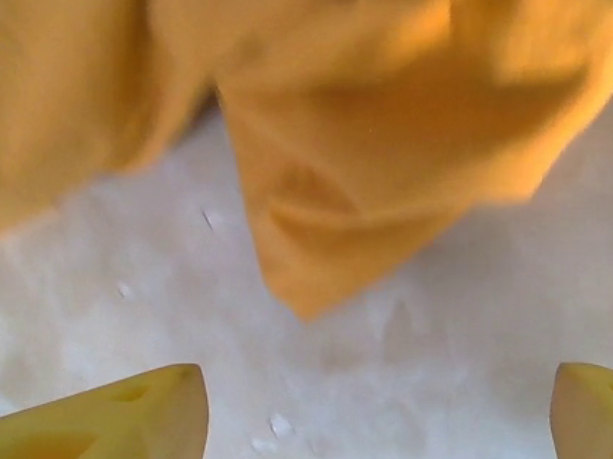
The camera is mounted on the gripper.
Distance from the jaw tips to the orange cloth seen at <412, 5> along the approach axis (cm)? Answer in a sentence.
Along the tool axis, the orange cloth seen at <412, 5> sits beyond the tool tip by 4.7 centimeters.

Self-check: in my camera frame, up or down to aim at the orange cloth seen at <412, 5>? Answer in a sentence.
In this camera frame, the fingers aim at the orange cloth seen at <412, 5> once they move up.

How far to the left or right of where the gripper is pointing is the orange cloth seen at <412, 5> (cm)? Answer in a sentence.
The TCP must translate sideways to align with the orange cloth seen at <412, 5>, by 0.7 centimeters right.

